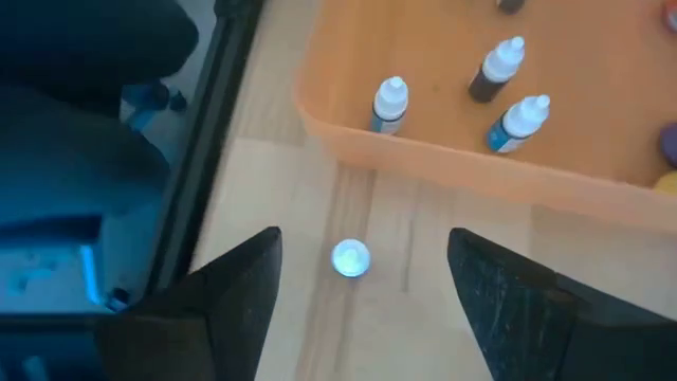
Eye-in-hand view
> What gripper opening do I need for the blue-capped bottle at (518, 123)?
1.7 cm
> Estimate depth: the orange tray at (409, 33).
22.8 cm
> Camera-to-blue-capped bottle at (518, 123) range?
17.6 cm
